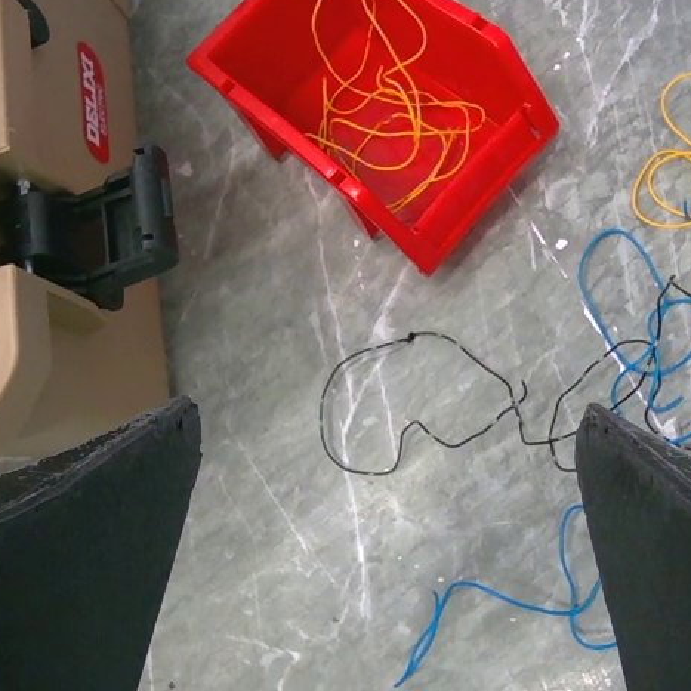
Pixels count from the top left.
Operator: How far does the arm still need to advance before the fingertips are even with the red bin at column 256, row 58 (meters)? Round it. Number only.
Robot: 0.29
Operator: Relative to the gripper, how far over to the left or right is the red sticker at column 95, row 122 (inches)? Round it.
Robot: left 7
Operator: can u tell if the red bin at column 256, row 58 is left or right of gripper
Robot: left
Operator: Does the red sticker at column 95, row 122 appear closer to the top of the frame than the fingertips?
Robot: yes
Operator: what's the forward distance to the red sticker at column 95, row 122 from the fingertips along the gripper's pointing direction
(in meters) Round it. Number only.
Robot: 0.26
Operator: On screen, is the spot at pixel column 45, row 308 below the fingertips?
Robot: no
